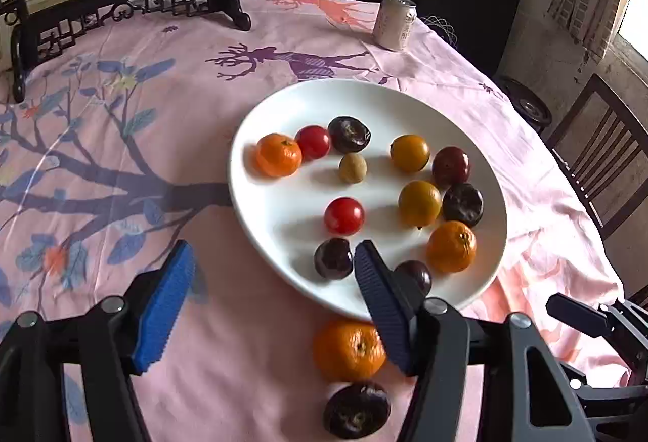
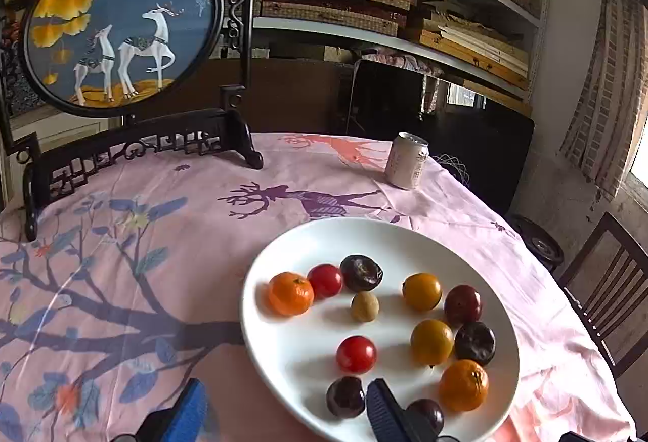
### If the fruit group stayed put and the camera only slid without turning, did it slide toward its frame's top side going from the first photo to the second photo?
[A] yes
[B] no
[A]

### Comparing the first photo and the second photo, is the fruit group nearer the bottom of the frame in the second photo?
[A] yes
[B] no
[A]

